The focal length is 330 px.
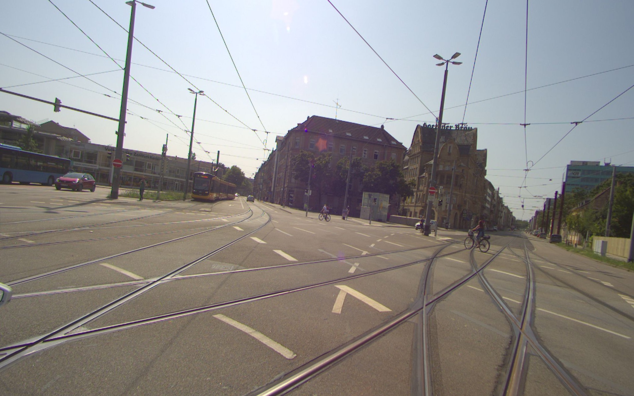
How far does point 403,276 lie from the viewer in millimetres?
8030

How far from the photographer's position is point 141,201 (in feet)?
77.7

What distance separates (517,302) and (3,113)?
8186cm

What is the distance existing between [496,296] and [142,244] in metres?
8.30

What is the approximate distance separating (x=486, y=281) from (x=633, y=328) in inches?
133

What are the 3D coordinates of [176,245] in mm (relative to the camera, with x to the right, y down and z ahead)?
(-3637, 957, 8354)

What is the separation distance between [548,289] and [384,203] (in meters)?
42.4

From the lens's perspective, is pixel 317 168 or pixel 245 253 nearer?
pixel 245 253

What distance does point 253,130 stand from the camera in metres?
20.8

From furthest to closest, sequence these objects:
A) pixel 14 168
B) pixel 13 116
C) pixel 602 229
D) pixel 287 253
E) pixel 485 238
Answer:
pixel 13 116 > pixel 602 229 > pixel 14 168 > pixel 485 238 > pixel 287 253

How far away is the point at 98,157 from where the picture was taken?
63153 millimetres

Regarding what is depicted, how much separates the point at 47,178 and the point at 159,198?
1194cm

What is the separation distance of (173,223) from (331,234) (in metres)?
7.40

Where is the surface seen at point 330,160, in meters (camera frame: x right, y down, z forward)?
(2.11, -7.65, 56.46)

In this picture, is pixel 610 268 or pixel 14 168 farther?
pixel 14 168

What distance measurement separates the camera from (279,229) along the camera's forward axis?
53.9 ft

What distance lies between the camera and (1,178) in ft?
82.8

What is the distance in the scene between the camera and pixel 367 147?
69897 mm

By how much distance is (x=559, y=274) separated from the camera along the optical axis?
12.5 meters

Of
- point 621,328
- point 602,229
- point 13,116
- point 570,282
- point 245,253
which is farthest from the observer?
point 13,116

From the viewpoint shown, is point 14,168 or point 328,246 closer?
point 328,246

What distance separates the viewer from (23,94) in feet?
70.7

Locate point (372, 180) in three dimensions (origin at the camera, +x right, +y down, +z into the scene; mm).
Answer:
(10176, -4791, 60698)
